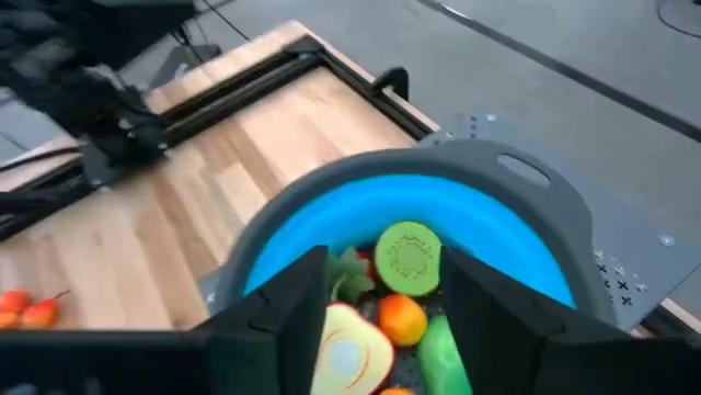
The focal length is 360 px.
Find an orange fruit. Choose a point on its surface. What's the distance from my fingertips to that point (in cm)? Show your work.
Where the fingertips would meet: pixel (386, 259), depth ≈ 10.9 cm
Orange fruit: pixel (402, 314), depth ≈ 22.7 cm
Forward = object depth - fingertip depth = 22.7 - 10.9 = 11.8 cm
Right of the fingertips ≈ 2.2 cm
Down from the fingertips ≈ 5.5 cm
Total distance = √(forward² + right² + down²) = √(11.8² + 2.2² + 5.5²) = 13.2 cm
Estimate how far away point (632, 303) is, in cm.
24.3
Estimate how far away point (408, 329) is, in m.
0.224
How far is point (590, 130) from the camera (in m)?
1.603
